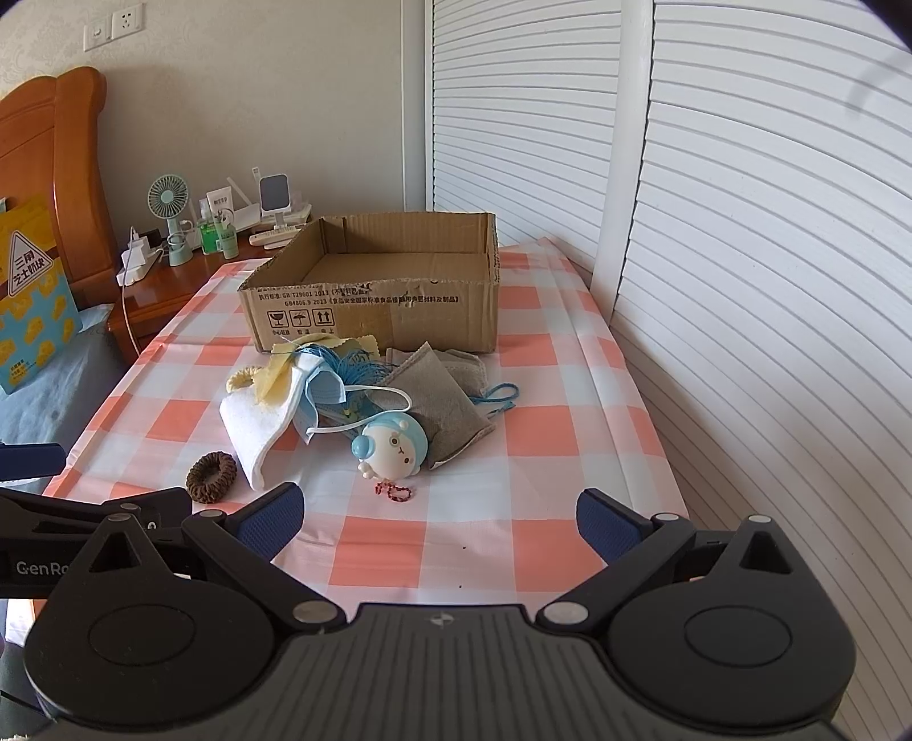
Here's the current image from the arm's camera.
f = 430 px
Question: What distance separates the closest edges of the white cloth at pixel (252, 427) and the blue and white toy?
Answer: Approx. 4.4 centimeters

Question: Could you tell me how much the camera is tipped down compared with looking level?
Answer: Approx. 38°

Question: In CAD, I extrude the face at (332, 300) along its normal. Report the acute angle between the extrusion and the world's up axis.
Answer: Approx. 89°

